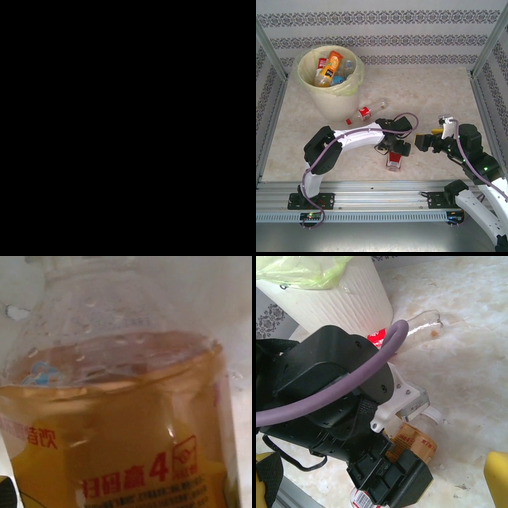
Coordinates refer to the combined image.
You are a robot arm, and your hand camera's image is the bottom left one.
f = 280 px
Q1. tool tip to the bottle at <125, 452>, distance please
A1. 43 millimetres

